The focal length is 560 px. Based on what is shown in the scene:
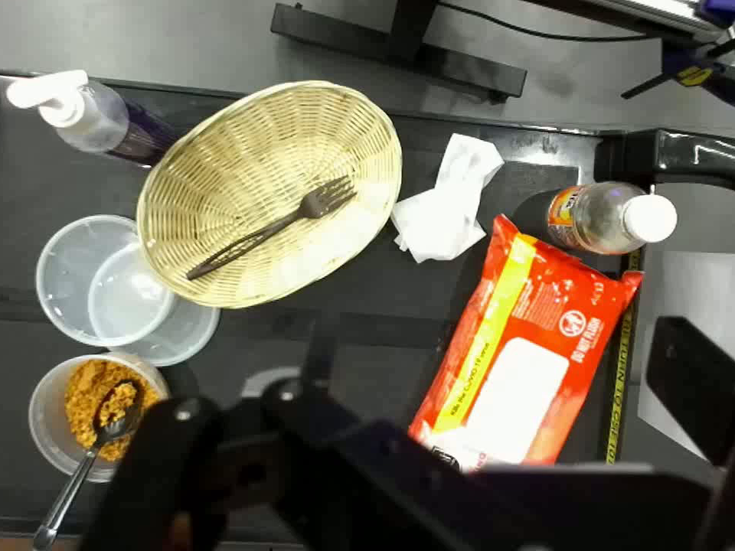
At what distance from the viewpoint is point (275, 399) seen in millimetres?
112

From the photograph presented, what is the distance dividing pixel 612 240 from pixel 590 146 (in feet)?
0.485

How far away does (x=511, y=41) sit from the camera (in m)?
0.733

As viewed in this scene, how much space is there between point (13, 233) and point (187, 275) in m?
0.176

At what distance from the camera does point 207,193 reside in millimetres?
523

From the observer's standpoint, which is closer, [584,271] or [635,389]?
[584,271]

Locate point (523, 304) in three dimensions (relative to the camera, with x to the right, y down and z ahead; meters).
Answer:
(0.139, 0.026, 0.492)

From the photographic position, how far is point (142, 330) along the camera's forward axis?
52.7 cm

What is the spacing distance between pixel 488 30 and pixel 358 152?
0.340 metres

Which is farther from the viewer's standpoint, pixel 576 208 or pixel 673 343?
pixel 576 208

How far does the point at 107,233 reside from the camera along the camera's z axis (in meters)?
0.520

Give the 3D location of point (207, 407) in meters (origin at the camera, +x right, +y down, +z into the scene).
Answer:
(-0.030, 0.025, 0.109)

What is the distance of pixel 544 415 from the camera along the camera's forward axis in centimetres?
50.5

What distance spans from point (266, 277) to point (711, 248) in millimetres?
459

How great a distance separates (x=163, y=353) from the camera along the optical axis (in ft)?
1.777

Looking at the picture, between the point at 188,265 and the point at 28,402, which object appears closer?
the point at 188,265

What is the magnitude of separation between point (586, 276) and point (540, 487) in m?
0.447

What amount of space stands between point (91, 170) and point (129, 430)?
0.787 feet

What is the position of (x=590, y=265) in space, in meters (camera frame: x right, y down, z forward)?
(0.218, -0.009, 0.538)

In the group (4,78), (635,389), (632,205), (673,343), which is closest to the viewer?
(673,343)

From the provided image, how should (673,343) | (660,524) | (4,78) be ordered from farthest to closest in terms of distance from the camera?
(4,78) > (673,343) > (660,524)

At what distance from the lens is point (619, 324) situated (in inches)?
21.55

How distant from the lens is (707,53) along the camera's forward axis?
0.566m
